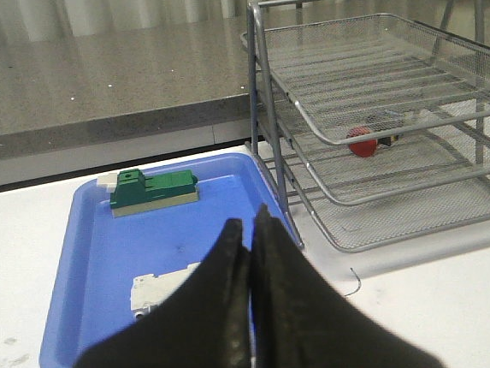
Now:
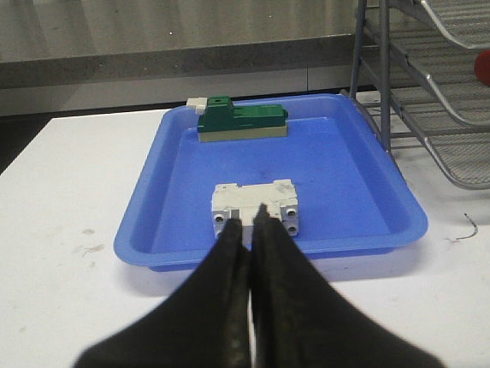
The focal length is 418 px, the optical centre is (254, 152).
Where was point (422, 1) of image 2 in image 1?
[296, 102]
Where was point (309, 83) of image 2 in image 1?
[216, 138]
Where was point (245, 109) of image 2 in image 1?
[157, 180]
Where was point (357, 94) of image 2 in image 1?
[259, 145]
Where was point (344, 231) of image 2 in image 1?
hidden
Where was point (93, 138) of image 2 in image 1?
[2, 223]
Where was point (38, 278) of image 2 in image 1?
out of view
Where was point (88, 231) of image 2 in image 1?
[10, 340]
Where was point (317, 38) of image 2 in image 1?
[218, 99]
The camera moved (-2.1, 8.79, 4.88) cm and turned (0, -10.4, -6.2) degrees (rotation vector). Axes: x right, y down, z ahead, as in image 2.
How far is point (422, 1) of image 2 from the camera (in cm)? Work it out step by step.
In image 1: (296, 102)
Lens distortion: small
Corrected for the turn = (296, 102) rotated by (0, 10.4, 6.2) degrees = (380, 109)
Shift in y = 109 - 1 = 108 px
Pixels from centre = 109 - 152 = -43 px
Depth = (focal length · move down - pixels from centre · move ahead) / shift = (418 · 8.79 - (-43) · 4.88) / 108 = (3674.22 - (-209.84)) / 108 = 3884.06 / 108 = 36.0 cm
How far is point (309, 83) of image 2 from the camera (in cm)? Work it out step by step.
In image 1: (216, 138)
Lens distortion: small
Corrected for the turn = (216, 138) rotated by (0, 10.4, 6.2) degrees = (294, 138)
Shift in y = 138 - 83 = 55 px
Pixels from centre = 138 - 152 = -14 px
Depth = (focal length · move down - pixels from centre · move ahead) / shift = (418 · 8.79 - (-14) · 4.88) / 55 = (3674.22 - (-68.32)) / 55 = 3742.54 / 55 = 68.0 cm
